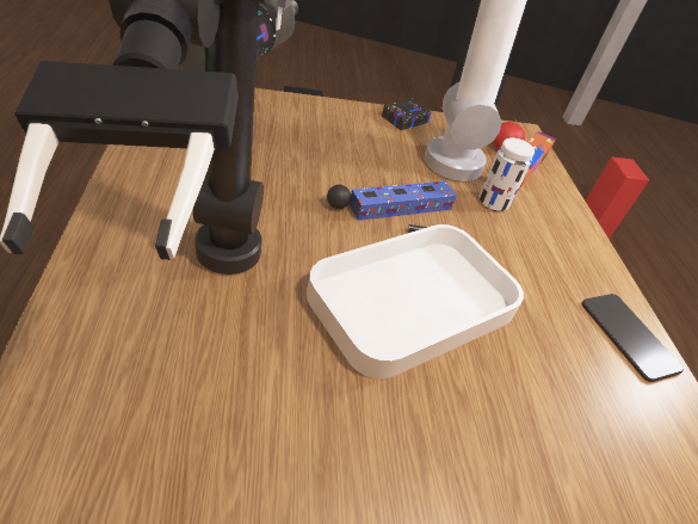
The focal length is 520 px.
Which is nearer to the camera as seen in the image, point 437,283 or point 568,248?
point 437,283

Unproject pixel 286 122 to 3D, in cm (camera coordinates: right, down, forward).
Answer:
(-13.2, -29.8, 111.1)

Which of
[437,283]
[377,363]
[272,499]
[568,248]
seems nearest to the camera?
[272,499]

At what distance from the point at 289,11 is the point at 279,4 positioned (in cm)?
8.1

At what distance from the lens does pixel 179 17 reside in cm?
45.3

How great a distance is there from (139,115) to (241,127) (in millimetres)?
243

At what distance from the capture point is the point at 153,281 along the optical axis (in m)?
0.736

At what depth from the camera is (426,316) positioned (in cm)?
77.1

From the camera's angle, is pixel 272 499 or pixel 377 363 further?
pixel 377 363

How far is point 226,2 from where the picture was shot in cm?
52.3

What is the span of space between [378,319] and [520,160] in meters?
0.407

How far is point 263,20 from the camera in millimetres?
850

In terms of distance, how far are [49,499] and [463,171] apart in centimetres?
84.9

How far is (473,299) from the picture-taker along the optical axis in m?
0.815

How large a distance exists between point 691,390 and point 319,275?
22.44 inches

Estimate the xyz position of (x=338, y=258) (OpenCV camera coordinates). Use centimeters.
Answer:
(-1.6, -0.5, 77.6)

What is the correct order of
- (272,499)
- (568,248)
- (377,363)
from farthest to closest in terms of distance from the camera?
(568,248)
(377,363)
(272,499)

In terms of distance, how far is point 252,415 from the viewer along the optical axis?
614mm

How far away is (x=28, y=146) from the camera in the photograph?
14.60 inches

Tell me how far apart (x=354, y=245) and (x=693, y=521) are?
576 millimetres

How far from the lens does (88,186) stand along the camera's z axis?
33.74 inches

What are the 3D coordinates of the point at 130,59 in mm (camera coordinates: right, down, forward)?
(-173, -161, 414)
